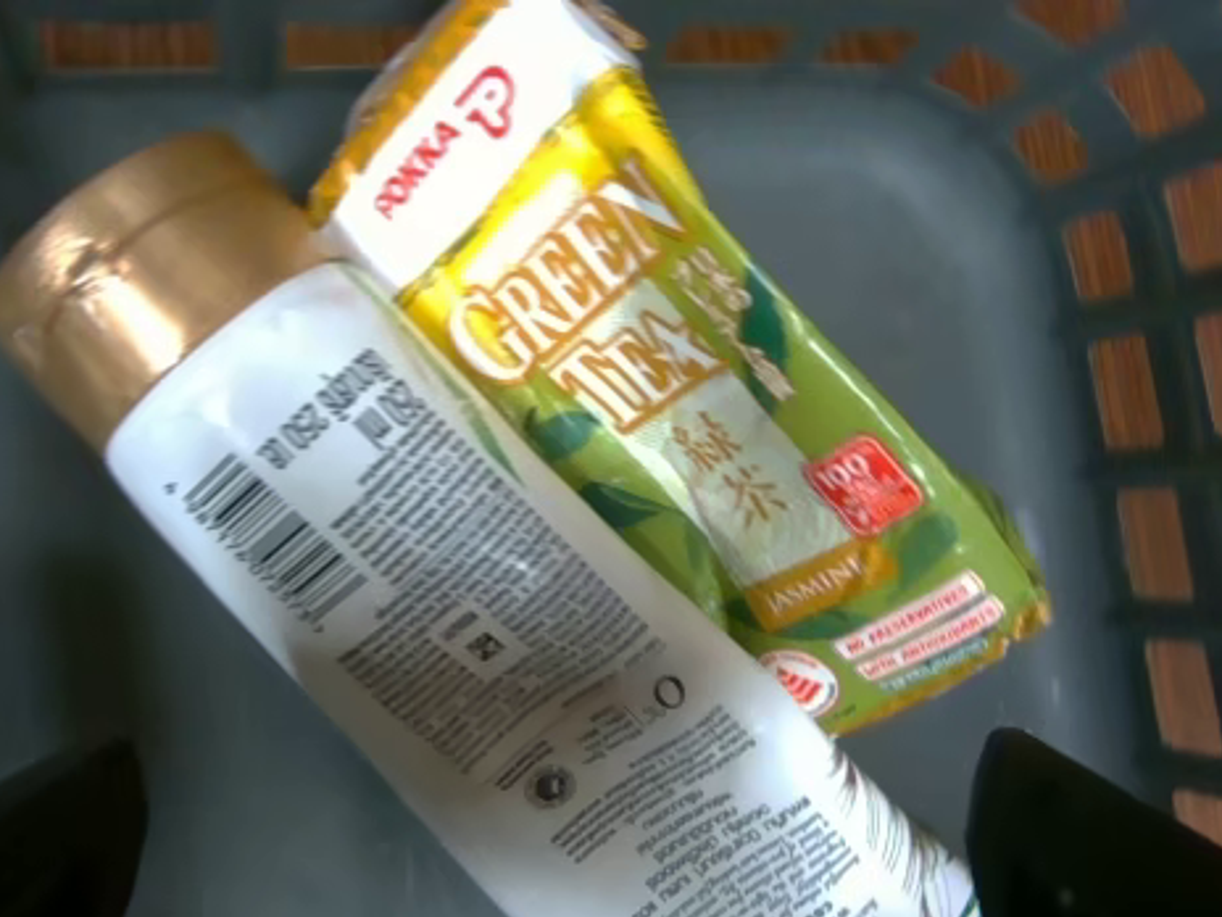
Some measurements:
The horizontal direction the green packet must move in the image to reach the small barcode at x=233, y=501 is left.
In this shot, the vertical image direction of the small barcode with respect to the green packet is down.
